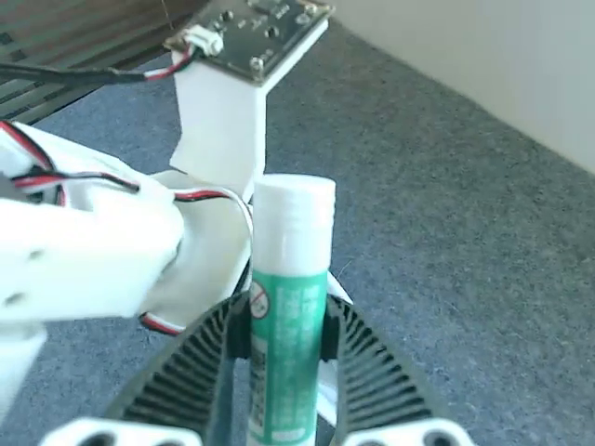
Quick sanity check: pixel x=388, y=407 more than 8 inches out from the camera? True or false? false
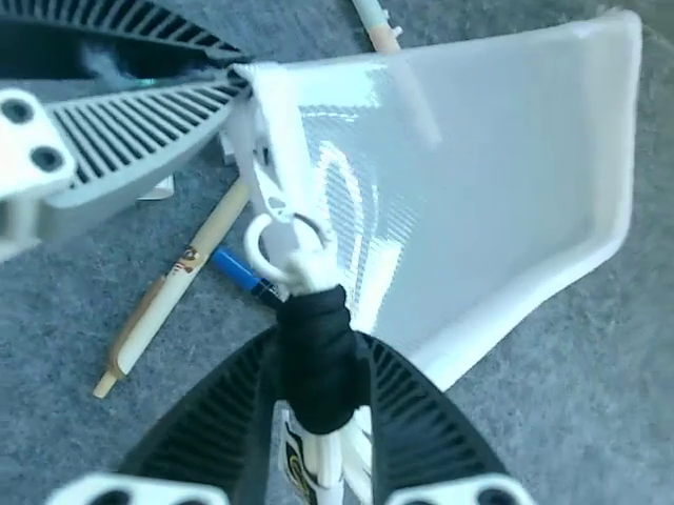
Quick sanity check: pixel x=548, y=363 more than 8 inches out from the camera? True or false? true
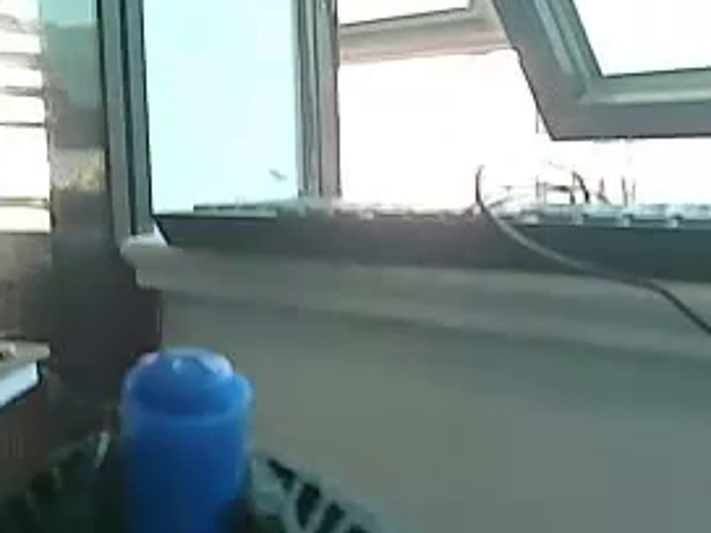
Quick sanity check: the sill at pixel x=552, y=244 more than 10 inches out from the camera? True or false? true
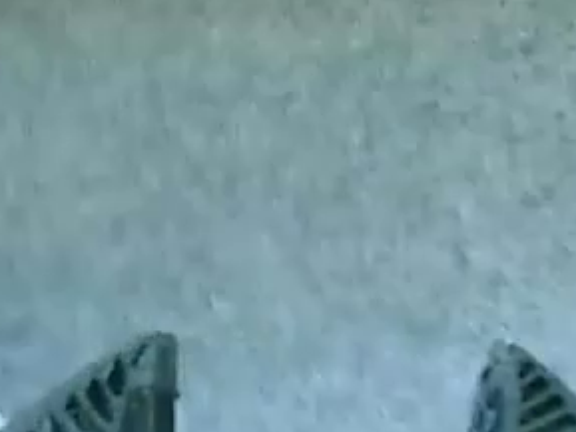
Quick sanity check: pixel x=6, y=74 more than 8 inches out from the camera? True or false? true
